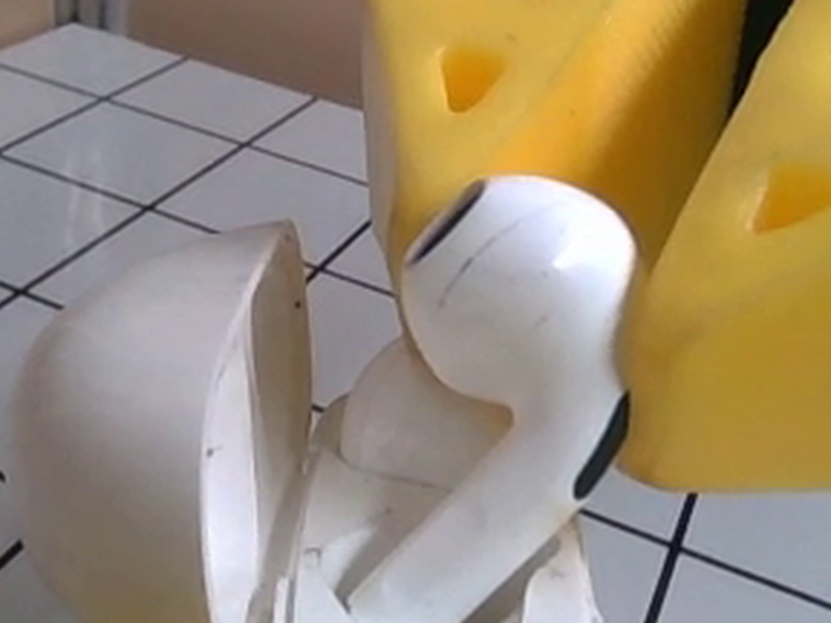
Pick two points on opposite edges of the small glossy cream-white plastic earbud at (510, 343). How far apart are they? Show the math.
Physical span ≈ 2.8 cm
Opposite edges: (467, 619), (536, 180)
Span in the image = sqrt((536 - 467)^2 + (619 - 180)^2) = 444 px
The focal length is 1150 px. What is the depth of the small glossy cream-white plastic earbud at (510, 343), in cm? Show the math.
Distance = focal length * physical span / span in the image = 1150 * 2.8 / 444 = 7.3 cm
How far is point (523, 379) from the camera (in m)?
0.070
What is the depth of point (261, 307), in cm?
7.5
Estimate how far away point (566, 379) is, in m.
0.069
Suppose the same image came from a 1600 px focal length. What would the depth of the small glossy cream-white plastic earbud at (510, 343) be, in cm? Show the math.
Distance = focal length * physical span / span in the image = 1600 * 2.8 / 444 = 10.1 cm
